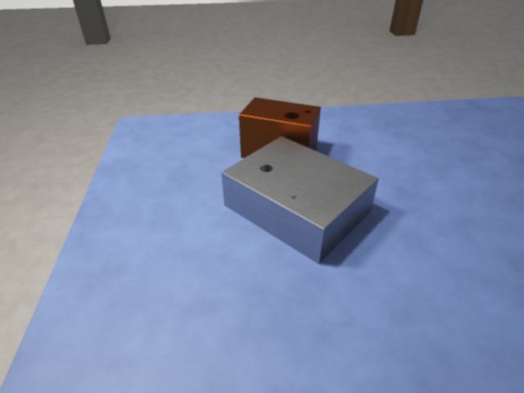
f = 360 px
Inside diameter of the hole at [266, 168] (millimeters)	17
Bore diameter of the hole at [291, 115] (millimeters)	23
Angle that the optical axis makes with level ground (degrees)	39
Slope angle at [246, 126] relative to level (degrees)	90
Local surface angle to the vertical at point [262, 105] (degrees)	90
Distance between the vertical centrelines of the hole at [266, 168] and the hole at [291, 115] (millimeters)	114
